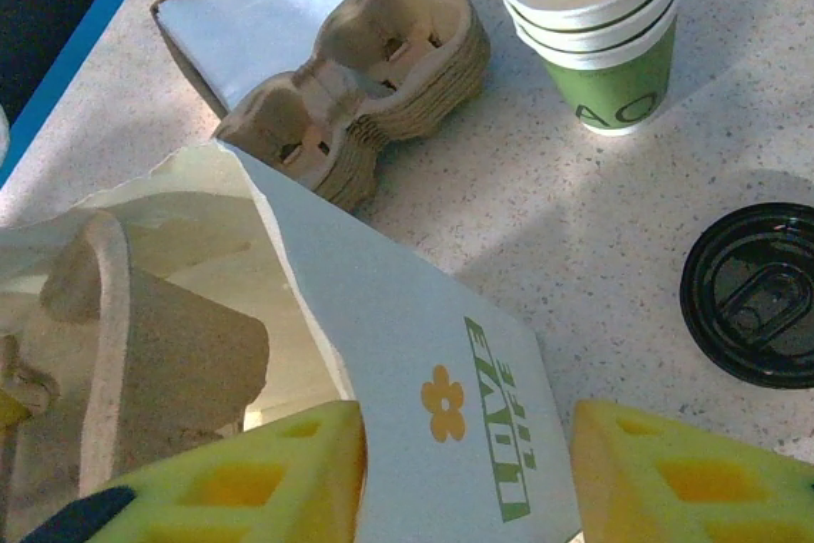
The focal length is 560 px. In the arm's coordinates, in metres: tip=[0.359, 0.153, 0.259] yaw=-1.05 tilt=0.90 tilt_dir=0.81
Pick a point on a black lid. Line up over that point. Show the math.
Black lid: pixel (789, 294)
Going straight down, the gripper lands at: (618, 442)
Gap right in the picture: about 0.094 m
Gap up in the picture: about 0.068 m
Picture right, in the arm's axes = (cos(yaw), sin(yaw)) = (cos(-1.05), sin(-1.05)) = (0.498, -0.867)
Picture up, in the arm's axes = (-sin(yaw), cos(yaw)) = (0.867, 0.498)
Move = gap right * picture right + gap up * picture up = 0.094 * (0.498, -0.867) + 0.068 * (0.867, 0.498) = (0.106, -0.048) m
Goal = tip + move = (0.359, 0.153) + (0.106, -0.048) = (0.465, 0.105) m
Length of the move = sqrt(0.106^2 + (-0.048)^2) = 0.116 m
Already lined up (within 0.02 m)? 0.116 >= 0.02, so no
